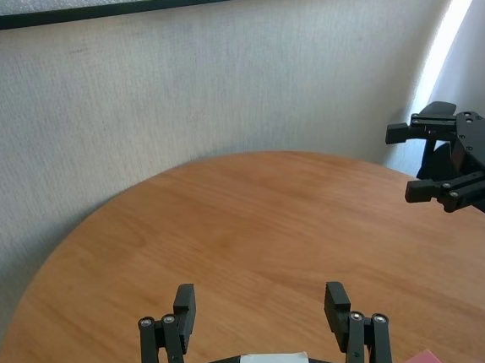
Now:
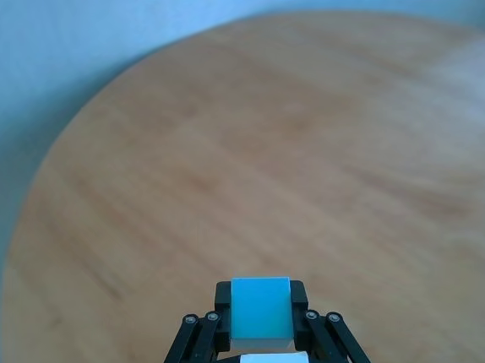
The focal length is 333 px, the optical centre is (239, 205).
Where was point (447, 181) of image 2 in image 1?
[332, 272]
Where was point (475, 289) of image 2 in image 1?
hidden
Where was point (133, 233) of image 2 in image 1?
[98, 347]
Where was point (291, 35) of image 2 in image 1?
[216, 175]
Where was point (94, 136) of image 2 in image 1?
[64, 272]
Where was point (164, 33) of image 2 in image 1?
[118, 184]
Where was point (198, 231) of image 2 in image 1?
hidden
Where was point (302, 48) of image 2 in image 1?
[224, 184]
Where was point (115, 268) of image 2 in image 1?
out of view
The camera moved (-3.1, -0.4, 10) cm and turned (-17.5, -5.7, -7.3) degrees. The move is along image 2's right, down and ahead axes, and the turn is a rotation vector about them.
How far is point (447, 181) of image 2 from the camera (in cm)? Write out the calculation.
Match in image 1: (332, 272)
Lens distortion: small
Without the rotation = (332, 272) rotated by (17.5, 5.7, 7.3) degrees = (364, 184)
Shift in x = 364 − 447 = -83 px
Pixels from centre = 364 − 239 = 125 px
Depth = (focal length × move right − pixels from centre × move ahead) / shift = (333 × (-3.1) − 125 × 10) / (-83) = (-1032.3 − 1250) / (-83) = -2282.3 / (-83) = 27.5 cm
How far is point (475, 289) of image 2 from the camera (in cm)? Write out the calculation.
Match in image 1: hidden, so can't triangulate
Depth by eye ≈ 21.9 cm
